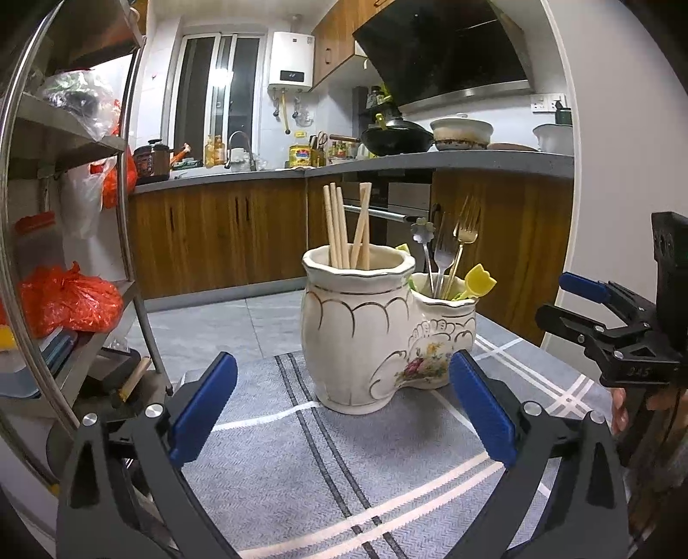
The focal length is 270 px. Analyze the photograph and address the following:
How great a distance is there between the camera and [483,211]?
0.518 metres

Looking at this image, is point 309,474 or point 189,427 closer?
point 189,427

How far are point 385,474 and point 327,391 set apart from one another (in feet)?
0.278

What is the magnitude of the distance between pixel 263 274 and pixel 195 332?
57.5cm

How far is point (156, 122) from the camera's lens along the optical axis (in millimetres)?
1272

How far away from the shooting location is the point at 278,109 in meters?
1.743

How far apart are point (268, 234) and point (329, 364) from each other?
1461 mm

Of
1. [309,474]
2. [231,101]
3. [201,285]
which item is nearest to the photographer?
[309,474]

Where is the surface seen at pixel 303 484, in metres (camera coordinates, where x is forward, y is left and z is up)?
(0.142, 0.026, -0.139)

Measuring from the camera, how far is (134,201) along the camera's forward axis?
1.103 meters

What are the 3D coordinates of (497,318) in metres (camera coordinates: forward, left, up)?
(0.520, -0.354, -0.081)

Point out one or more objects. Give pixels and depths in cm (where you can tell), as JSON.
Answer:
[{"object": "grey striped cloth", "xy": [301, 465], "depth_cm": 15.9}, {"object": "white ceramic double holder", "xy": [366, 340], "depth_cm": 17.4}, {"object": "white wall", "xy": [611, 172]}]

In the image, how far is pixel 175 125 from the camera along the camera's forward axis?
1534 millimetres

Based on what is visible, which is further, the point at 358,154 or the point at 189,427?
the point at 358,154

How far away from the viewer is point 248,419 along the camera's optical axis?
196 mm

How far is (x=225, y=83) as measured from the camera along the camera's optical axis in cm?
157.6

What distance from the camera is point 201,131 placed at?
1655 millimetres

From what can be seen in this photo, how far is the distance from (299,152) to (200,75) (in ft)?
3.948
